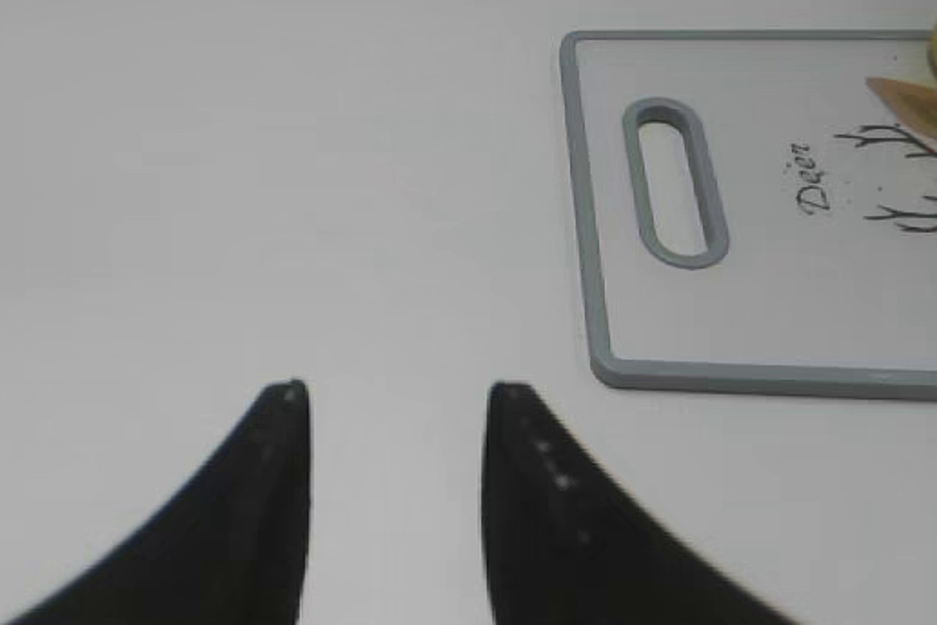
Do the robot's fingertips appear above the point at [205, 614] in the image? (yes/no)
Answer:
Yes
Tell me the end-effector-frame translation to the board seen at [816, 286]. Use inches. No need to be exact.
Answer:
7 inches to the right / 4 inches down / 10 inches forward
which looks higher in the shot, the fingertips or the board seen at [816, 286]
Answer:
The board seen at [816, 286]
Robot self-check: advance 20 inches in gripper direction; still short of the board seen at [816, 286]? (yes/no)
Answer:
No
